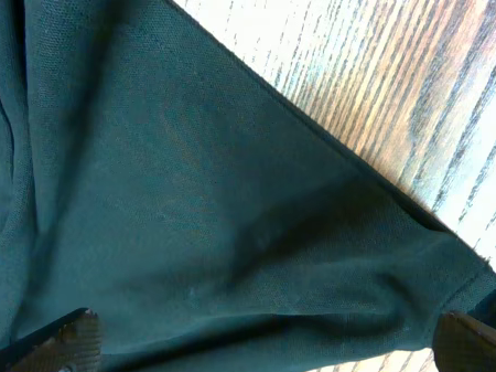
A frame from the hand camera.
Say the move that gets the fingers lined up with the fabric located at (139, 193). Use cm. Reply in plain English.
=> Pointing the fingers straight at the fabric calls for a shift of 6.2 centimetres left and 0.1 centimetres up.
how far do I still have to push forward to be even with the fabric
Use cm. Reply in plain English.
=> The forward distance from the fingertips along the approach axis to the fabric is 8.5 centimetres.
